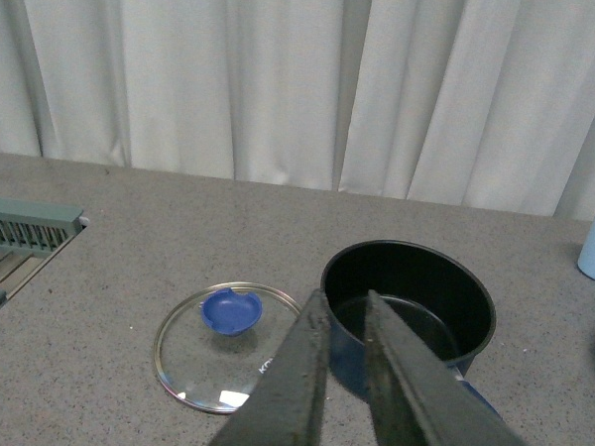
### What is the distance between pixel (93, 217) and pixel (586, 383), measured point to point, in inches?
Best guess: 27.2 inches.

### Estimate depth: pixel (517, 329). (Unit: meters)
Estimated at 0.471 meters.

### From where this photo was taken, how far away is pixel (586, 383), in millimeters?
Estimated at 411 millimeters.

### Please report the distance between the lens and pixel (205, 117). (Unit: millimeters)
It's about 689 millimeters away.

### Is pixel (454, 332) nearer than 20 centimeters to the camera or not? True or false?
false

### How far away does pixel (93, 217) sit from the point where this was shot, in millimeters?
About 627 millimeters from the camera.

